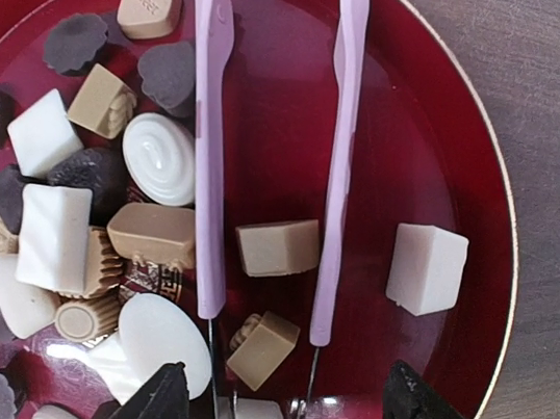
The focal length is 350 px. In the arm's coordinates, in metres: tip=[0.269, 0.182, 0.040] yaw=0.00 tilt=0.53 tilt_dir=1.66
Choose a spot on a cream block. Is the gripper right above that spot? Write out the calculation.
Cream block: at (56, 211)
Spot straight below the gripper: (284, 374)
Gap right in the picture ≈ -0.069 m
Gap up in the picture ≈ 0.050 m
Picture right, in the arm's axes = (cos(yaw), sin(yaw)) = (cos(0.00), sin(0.00)) = (1.000, 0.000)
Picture up, in the arm's axes = (-sin(yaw), cos(yaw)) = (0.000, 1.000)
Move = gap right × picture right + gap up × picture up = -0.069 × (1.000, 0.000) + 0.050 × (0.000, 1.000) = (-0.069, 0.050) m
New position = tip + move = (0.269, 0.182) + (-0.069, 0.050) = (0.200, 0.232) m
Length of the move = √((-0.069)² + 0.050²) = 0.085 m
Lined up (within 0.02 m)? 0.085 ≥ 0.02, so no
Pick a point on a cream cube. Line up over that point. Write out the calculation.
Cream cube: at (431, 253)
Spot straight below the gripper: (284, 374)
Gap right in the picture ≈ 0.045 m
Gap up in the picture ≈ 0.036 m
Picture right, in the arm's axes = (cos(yaw), sin(yaw)) = (cos(0.00), sin(0.00)) = (1.000, 0.000)
Picture up, in the arm's axes = (-sin(yaw), cos(yaw)) = (0.000, 1.000)
Move = gap right × picture right + gap up × picture up = 0.045 × (1.000, 0.000) + 0.036 × (0.000, 1.000) = (0.045, 0.036) m
New position = tip + move = (0.269, 0.182) + (0.045, 0.036) = (0.314, 0.218) m
Length of the move = √(0.045² + 0.036²) = 0.058 m
Lined up to begin with (within 0.02 m)? 0.058 ≥ 0.02, so no
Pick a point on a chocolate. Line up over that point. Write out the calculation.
Chocolate: at (75, 42)
Spot straight below the gripper: (284, 374)
Gap right in the picture ≈ -0.080 m
Gap up in the picture ≈ 0.119 m
Picture right, in the arm's axes = (cos(yaw), sin(yaw)) = (cos(0.00), sin(0.00)) = (1.000, 0.000)
Picture up, in the arm's axes = (-sin(yaw), cos(yaw)) = (0.000, 1.000)
Move = gap right × picture right + gap up × picture up = -0.080 × (1.000, 0.000) + 0.119 × (0.000, 1.000) = (-0.080, 0.119) m
New position = tip + move = (0.269, 0.182) + (-0.080, 0.119) = (0.189, 0.301) m
Length of the move = √((-0.080)² + 0.119²) = 0.143 m
Lined up to begin with (within 0.02 m)? 0.143 ≥ 0.02, so no
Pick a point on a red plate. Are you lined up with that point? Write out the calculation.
Red plate: at (429, 164)
Spot straight below the gripper: (284, 374)
Gap right in the picture ≈ 0.055 m
Gap up in the picture ≈ 0.067 m
Picture right, in the arm's axes = (cos(yaw), sin(yaw)) = (cos(0.00), sin(0.00)) = (1.000, 0.000)
Picture up, in the arm's axes = (-sin(yaw), cos(yaw)) = (0.000, 1.000)
Move = gap right × picture right + gap up × picture up = 0.055 × (1.000, 0.000) + 0.067 × (0.000, 1.000) = (0.055, 0.067) m
New position = tip + move = (0.269, 0.182) + (0.055, 0.067) = (0.324, 0.249) m
Length of the move = √(0.055² + 0.067²) = 0.087 m
Lined up (within 0.02 m)? 0.087 ≥ 0.02, so no
